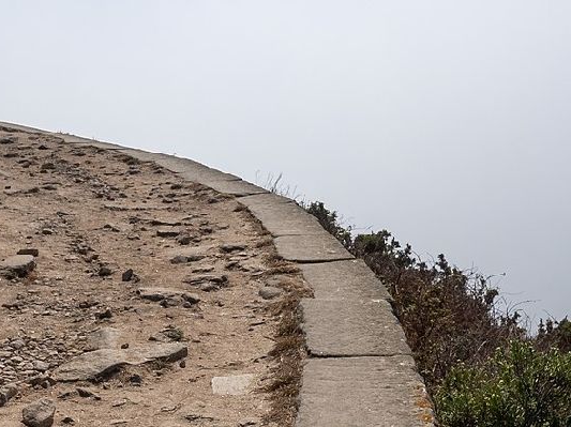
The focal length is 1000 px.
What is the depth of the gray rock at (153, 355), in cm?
484.0
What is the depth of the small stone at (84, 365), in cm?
465.6
